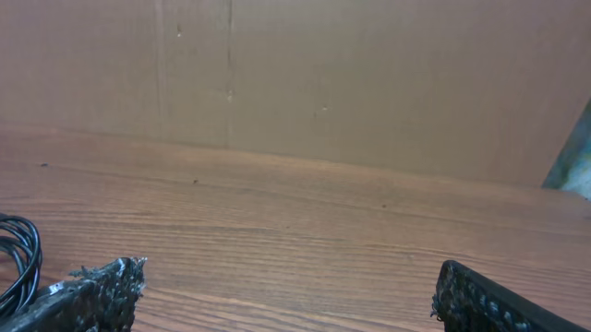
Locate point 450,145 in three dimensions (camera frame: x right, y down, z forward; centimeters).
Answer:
(31.6, -3.8, 60.1)

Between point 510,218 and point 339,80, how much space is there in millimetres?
377

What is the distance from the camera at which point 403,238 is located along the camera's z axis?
0.417 meters

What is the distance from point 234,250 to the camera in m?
0.365

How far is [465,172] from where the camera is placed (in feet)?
2.040

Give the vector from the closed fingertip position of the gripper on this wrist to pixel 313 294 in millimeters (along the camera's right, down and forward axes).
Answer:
(22, 103, 222)

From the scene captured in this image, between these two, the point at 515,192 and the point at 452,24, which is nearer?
the point at 452,24

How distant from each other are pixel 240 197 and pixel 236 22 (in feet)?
1.055

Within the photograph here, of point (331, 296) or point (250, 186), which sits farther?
point (250, 186)

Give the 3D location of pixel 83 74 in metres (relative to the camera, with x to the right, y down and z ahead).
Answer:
(-0.429, -0.185, 0.609)

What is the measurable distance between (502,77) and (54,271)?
2.385ft

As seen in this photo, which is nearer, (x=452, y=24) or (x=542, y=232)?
(x=542, y=232)

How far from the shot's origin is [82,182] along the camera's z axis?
0.472m

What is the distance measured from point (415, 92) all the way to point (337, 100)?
0.146 meters

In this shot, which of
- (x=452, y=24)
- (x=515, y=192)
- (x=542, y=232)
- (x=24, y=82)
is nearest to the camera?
(x=542, y=232)

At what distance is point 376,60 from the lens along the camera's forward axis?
0.551 meters

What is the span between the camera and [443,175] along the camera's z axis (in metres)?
0.621

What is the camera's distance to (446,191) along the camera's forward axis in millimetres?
557

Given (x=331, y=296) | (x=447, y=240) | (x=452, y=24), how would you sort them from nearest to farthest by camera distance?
(x=331, y=296), (x=447, y=240), (x=452, y=24)

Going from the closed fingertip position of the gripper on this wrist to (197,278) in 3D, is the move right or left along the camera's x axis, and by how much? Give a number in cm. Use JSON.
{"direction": "left", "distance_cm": 10.3}

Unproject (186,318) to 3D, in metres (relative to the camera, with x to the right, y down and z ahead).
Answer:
(-0.099, 0.144, 0.278)

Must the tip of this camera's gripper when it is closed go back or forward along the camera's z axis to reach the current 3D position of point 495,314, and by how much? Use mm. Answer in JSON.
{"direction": "back", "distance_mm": 26}

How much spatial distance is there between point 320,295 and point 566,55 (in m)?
0.591

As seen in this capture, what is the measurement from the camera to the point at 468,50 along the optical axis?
530 mm

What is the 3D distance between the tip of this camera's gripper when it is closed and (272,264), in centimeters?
26.9

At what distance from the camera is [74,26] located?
57.2cm

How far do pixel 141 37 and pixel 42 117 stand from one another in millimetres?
308
